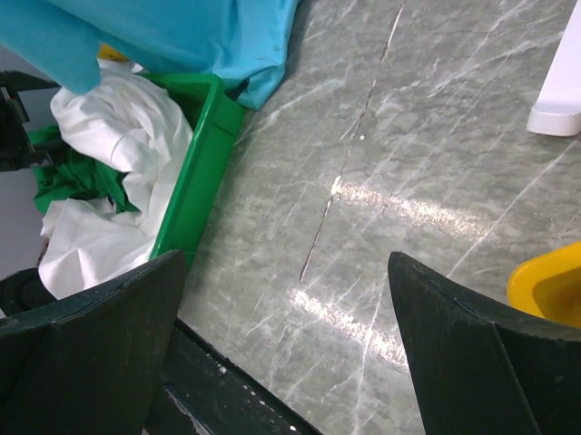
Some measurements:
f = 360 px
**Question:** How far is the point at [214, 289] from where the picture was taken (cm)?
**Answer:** I'd say 40.3 centimetres.

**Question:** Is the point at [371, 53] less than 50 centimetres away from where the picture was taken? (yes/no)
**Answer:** yes

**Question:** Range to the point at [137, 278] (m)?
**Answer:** Roughly 0.108 metres from the viewpoint.

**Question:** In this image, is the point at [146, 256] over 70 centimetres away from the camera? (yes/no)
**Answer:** no

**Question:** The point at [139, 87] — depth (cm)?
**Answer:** About 43.1 centimetres from the camera.

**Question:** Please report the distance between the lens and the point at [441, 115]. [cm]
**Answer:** Around 29.8 centimetres.

